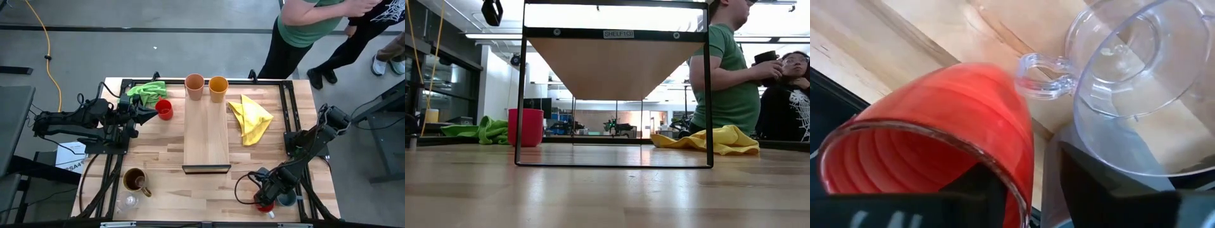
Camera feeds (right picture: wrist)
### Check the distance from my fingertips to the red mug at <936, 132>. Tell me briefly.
The fingertips are 0.058 meters from the red mug at <936, 132>.

